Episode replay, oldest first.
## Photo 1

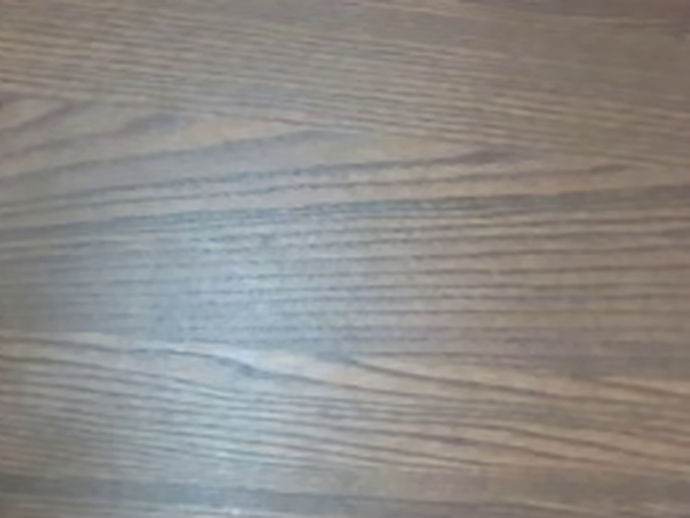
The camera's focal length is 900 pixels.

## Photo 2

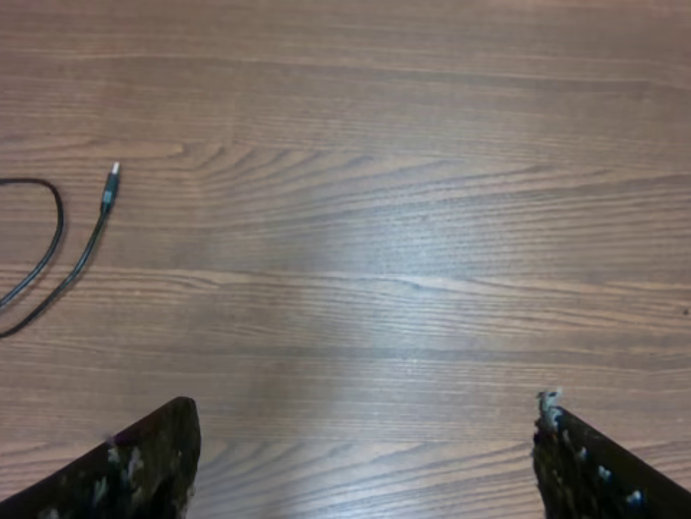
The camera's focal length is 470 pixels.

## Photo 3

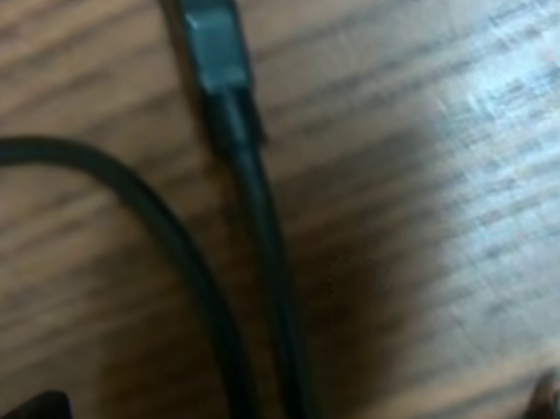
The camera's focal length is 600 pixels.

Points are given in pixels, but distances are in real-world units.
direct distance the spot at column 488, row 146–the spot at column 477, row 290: 0.9 in
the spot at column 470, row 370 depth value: 3.8 in
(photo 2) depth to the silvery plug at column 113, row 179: 18.0 in
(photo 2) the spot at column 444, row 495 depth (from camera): 17.7 in
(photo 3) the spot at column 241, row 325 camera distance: 4.0 in
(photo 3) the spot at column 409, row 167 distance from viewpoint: 3.8 in
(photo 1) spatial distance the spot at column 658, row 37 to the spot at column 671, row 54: 0.5 in
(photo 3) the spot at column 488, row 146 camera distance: 3.7 in
